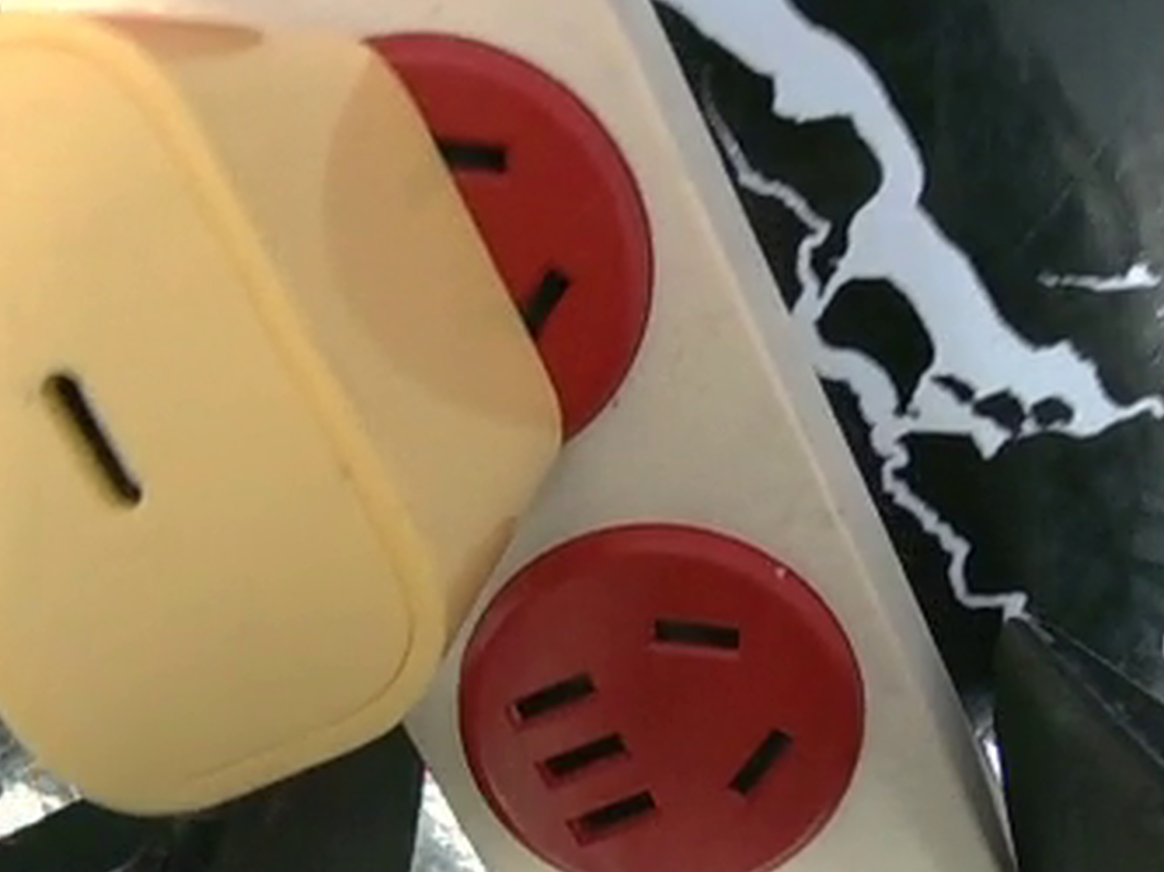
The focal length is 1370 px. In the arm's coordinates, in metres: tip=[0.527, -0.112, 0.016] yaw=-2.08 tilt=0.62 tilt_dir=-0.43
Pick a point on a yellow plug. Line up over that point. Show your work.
Yellow plug: pixel (120, 409)
Going straight down, the gripper lands at: (708, 653)
Offset right in the picture ≈ -0.025 m
Offset up in the picture ≈ 0.042 m
Picture right, in the arm's axes = (cos(yaw), sin(yaw)) = (cos(-2.08), sin(-2.08)) = (-0.487, -0.873)
Picture up, in the arm's axes = (-sin(yaw), cos(yaw)) = (0.873, -0.487)
Move = offset right · picture right + offset up · picture up = -0.025 · (-0.487, -0.873) + 0.042 · (0.873, -0.487) = (0.049, 0.001) m
Target = tip + move = (0.527, -0.112) + (0.049, 0.001) = (0.576, -0.111) m
Length of the move = √(0.049² + 0.001²) = 0.049 m
Already lined up (within 0.02 m)? 0.049 ≥ 0.02, so no
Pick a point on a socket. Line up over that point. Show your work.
Socket: pixel (764, 828)
Going straight down, the gripper lands at: (708, 653)
Offset right in the picture ≈ 0.007 m
Offset up in the picture ≈ -0.004 m
Picture right, in the arm's axes = (cos(yaw), sin(yaw)) = (cos(-2.08), sin(-2.08)) = (-0.487, -0.873)
Picture up, in the arm's axes = (-sin(yaw), cos(yaw)) = (0.873, -0.487)
Move = offset right · picture right + offset up · picture up = 0.007 · (-0.487, -0.873) + (-0.004) · (0.873, -0.487) = (-0.007, -0.004) m
Target = tip + move = (0.527, -0.112) + (-0.007, -0.004) = (0.520, -0.116) m
Length of the move = √((-0.007)² + (-0.004)²) = 0.008 m
Already lined up (within 0.02 m)? 0.008 < 0.02, so yes
